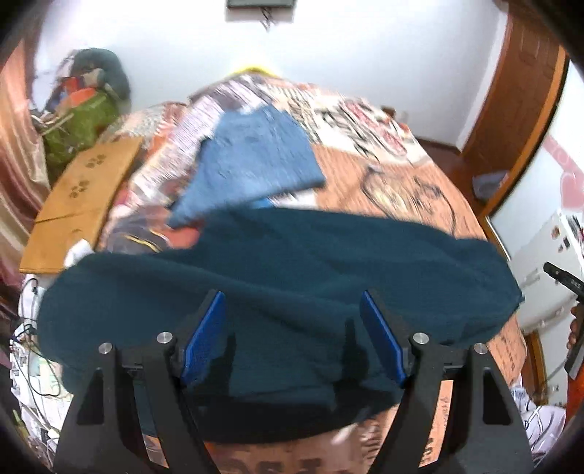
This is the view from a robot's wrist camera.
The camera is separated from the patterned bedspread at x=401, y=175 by 448 millimeters.
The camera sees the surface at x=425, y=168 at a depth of 469 millimeters.
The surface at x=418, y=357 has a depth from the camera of 61 millimeters.
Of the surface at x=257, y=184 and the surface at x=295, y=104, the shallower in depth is the surface at x=257, y=184.
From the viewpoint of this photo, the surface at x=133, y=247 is 279 millimeters away.
